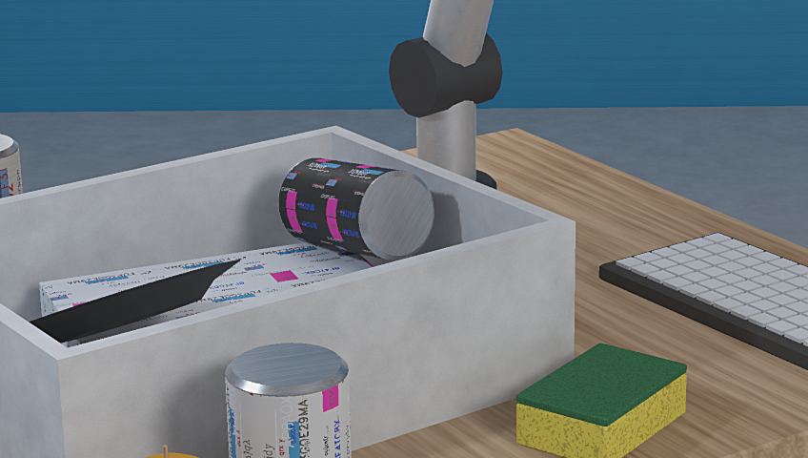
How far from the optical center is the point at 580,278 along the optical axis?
5.498ft

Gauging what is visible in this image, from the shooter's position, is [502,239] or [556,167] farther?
[556,167]

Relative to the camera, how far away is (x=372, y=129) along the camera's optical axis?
4635 millimetres

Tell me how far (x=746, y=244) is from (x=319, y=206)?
0.381 meters

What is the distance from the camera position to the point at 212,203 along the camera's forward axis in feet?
5.276

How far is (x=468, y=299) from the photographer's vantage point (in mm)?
1404

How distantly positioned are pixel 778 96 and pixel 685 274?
319.3 cm

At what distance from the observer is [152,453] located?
1284 millimetres

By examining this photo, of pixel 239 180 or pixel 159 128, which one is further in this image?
pixel 159 128

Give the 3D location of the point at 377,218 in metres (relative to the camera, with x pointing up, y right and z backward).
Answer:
(0.007, -0.019, -1.491)

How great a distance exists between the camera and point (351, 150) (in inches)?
64.55

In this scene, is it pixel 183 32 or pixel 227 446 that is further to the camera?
pixel 183 32

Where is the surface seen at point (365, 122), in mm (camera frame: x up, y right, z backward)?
(241, -87, -4686)

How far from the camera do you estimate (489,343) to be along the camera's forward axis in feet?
4.680

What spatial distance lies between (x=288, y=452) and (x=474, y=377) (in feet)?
0.789

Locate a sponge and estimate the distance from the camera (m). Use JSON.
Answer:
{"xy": [601, 404], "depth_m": 1.354}

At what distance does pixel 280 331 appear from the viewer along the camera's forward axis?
1318 mm

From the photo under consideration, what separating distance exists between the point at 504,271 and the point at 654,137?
3.164m
